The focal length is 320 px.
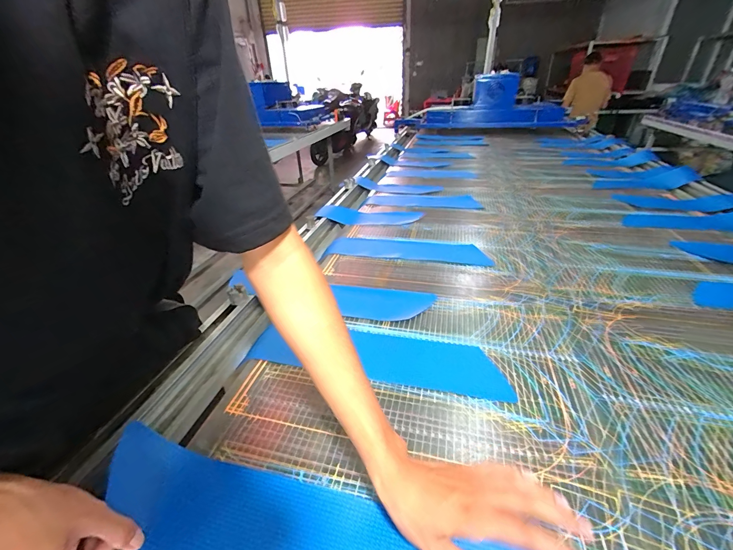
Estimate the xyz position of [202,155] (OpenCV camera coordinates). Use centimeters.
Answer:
(-12.6, -9.2, 24.5)

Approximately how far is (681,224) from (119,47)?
1575 mm

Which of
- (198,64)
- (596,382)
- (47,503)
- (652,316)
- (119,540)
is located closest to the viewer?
(198,64)

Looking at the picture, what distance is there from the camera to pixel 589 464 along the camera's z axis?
15.63 inches

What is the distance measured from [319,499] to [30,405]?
0.321m

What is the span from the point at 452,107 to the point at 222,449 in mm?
2627

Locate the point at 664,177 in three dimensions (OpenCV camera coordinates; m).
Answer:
(1.324, -0.430, 1.413)

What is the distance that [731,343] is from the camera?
1.882ft

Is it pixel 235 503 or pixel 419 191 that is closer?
pixel 235 503

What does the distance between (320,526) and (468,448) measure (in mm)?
201

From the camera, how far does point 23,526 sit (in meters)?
0.280

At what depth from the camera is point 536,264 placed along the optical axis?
31.62 inches

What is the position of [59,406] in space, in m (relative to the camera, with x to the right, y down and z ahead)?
(-0.348, 0.149, 0.361)

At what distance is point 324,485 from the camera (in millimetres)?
384

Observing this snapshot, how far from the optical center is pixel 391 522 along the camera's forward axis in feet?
1.149

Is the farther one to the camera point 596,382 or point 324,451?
point 596,382

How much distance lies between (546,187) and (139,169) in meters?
1.581

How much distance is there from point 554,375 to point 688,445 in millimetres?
164

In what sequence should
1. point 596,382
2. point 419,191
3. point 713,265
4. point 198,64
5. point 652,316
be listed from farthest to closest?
point 419,191, point 713,265, point 652,316, point 596,382, point 198,64

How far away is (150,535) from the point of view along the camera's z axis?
348 millimetres

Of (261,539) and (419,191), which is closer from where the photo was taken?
(261,539)

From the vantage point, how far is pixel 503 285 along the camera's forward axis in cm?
73.0

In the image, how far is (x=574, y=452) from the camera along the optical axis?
40.9 centimetres
